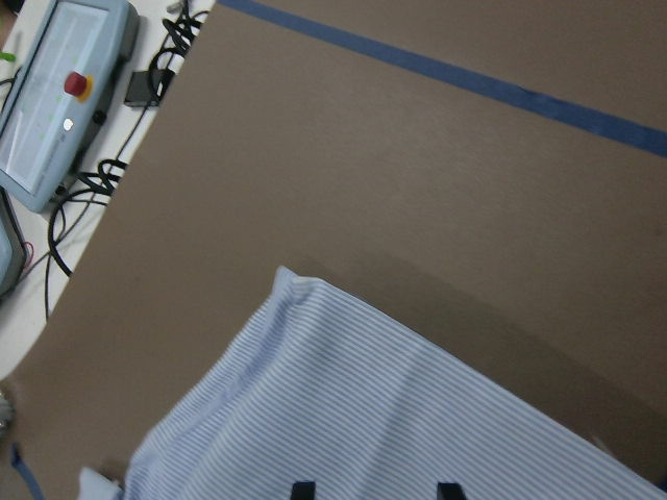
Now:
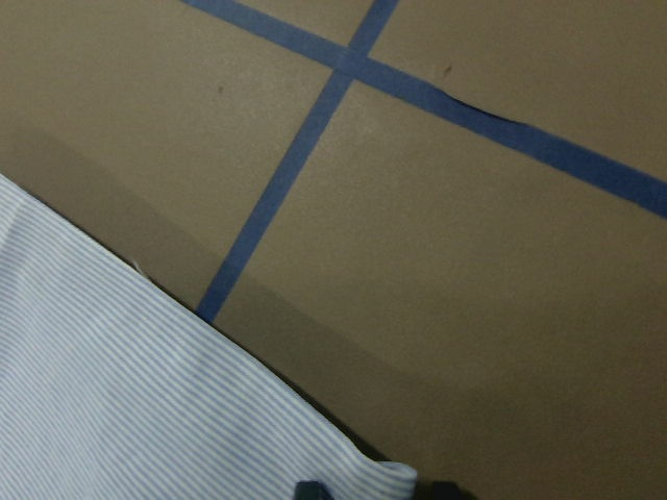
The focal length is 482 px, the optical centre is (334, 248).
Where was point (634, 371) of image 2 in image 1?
out of view
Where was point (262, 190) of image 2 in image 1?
out of view
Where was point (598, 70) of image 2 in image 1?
out of view
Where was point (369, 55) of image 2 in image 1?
out of view
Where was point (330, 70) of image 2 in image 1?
out of view
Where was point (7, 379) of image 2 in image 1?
out of view
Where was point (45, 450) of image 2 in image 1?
out of view
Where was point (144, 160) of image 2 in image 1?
[566, 312]
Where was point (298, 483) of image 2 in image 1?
out of view
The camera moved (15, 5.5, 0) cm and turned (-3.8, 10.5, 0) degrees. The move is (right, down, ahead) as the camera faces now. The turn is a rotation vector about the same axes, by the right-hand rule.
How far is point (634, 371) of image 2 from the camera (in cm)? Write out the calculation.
In image 1: out of view, so can't triangulate
Estimated depth ≈ 14.0 cm
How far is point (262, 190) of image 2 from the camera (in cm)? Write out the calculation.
In image 1: out of view, so can't triangulate
Estimated depth ≈ 19.9 cm
